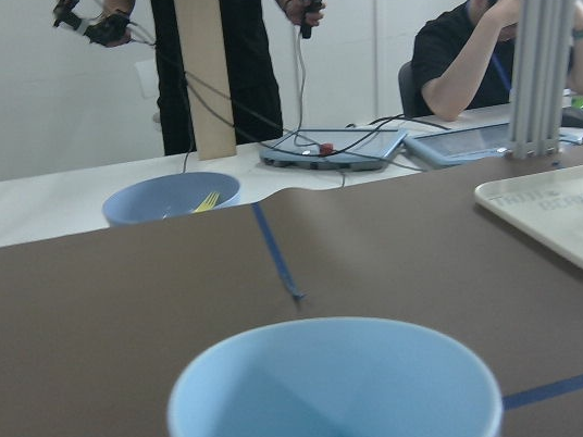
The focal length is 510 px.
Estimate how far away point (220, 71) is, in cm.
116.3
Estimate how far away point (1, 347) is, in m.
0.408
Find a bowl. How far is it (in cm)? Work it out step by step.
Pixel: (173, 195)
Opposite edges: (103, 208), (239, 184)
Size in pixels = √((239 − 103)² + (208 − 184)²) = 138 px
Actual size ≈ 19.8 cm
Depth = focal length × actual size ÷ size in pixels = 510 × 19.8 ÷ 138 = 73.2 cm
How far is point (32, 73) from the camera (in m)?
2.187
